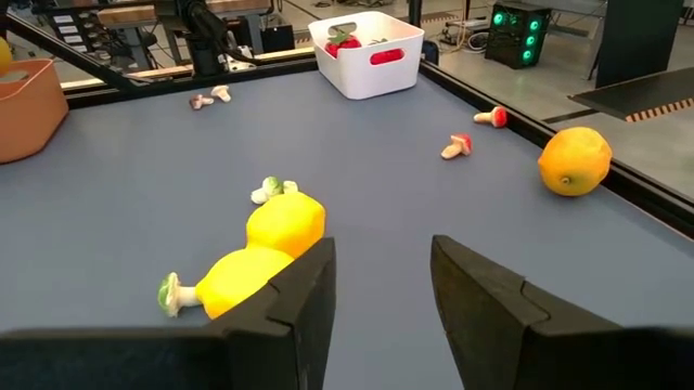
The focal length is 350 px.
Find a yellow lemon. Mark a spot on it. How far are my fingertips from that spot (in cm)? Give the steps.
Where the fingertips would meet: at (380, 254), depth: about 10.9 cm
Yellow lemon: at (577, 153), depth: about 30.3 cm
Ahead = object depth - fingertip depth = 30.3 - 10.9 = 19.4 cm
Right of the fingertips: about 19.0 cm
Down from the fingertips: about -5.4 cm
Straight-line distance = sqrt(ahead^2 + right^2 + down^2) = sqrt(19.4^2 + 19.0^2 + (-5.4)^2) = 27.7 cm
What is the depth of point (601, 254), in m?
0.270
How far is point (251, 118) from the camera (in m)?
0.518
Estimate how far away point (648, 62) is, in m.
2.844
